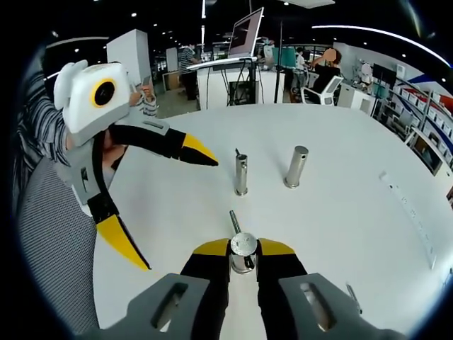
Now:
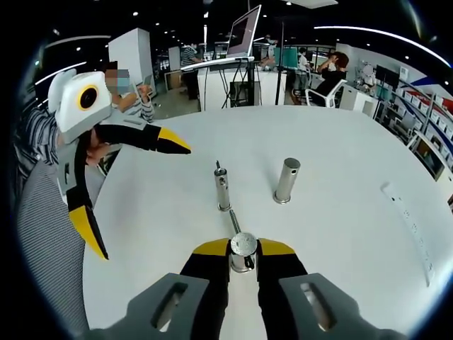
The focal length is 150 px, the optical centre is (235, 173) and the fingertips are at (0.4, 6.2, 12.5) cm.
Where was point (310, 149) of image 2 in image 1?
[313, 142]
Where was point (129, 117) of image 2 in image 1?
[149, 118]
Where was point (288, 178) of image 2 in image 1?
[298, 163]
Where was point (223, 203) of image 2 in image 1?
[241, 187]
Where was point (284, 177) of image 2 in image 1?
[294, 162]
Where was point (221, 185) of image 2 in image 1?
[242, 169]
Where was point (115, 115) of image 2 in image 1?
[133, 115]
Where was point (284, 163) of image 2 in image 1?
[295, 149]
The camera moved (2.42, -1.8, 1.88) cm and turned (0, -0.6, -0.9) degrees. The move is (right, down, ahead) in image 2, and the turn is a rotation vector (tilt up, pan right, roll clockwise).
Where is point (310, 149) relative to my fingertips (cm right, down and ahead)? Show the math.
Match in image 1: (313, 142)
Lens distortion: too large to triangulate
Depth by eye ≈ 29.3 cm
Right of the camera ≈ 16.1 cm
Down from the camera ≈ -5.1 cm
From the fingertips = (right, down, depth) - fingertips = (16.1, -5.1, 29.3) - (0.4, 6.2, 12.5) = (15.7, -11.3, 16.8) cm
Would closing now pinch that exact spot? no
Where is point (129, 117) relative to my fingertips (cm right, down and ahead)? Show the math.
Match in image 1: (149, 118)
Lens distortion: too large to triangulate
Depth by eye ≈ 15.3 cm
Right of the camera ≈ -14.2 cm
Down from the camera ≈ -7.5 cm
From the fingertips = (right, down, depth) - fingertips = (-14.2, -7.5, 15.3) - (0.4, 6.2, 12.5) = (-14.6, -13.7, 2.8) cm
Would closing now pinch that exact spot? no
